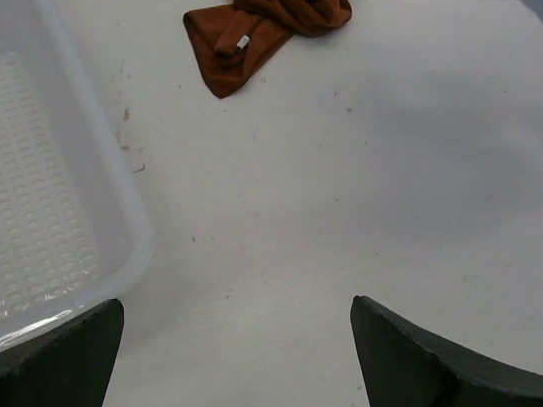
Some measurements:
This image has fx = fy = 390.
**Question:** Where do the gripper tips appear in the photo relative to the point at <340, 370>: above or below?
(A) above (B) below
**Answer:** A

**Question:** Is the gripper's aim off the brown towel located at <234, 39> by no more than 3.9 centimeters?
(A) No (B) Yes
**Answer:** A

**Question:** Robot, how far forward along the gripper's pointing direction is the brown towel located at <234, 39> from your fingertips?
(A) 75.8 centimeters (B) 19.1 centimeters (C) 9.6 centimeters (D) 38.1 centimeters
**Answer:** D

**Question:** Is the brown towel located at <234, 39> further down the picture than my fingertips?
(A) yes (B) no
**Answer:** B

